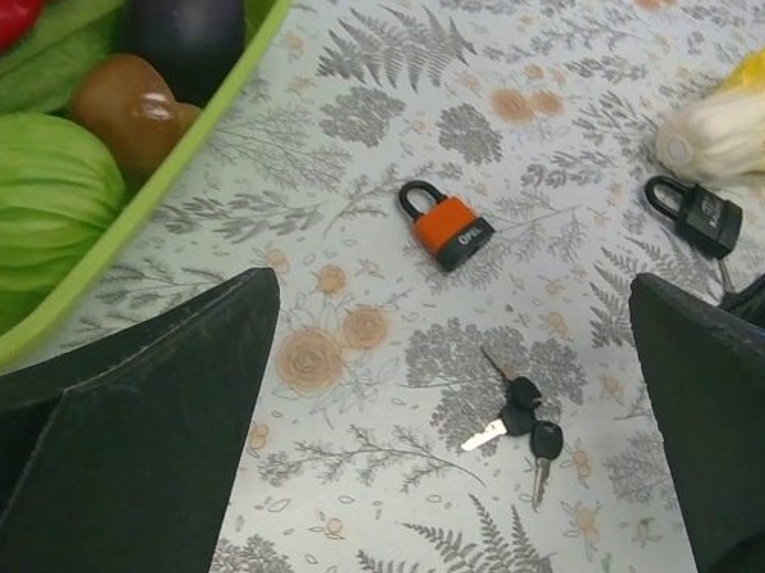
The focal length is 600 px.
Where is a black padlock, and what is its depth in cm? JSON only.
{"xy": [706, 217], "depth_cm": 51.7}
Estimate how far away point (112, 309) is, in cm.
33.9
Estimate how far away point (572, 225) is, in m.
0.493
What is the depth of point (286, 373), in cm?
35.6
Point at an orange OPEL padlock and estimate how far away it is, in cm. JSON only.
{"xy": [450, 229], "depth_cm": 42.1}
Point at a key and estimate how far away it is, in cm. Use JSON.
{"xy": [546, 436], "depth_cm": 38.8}
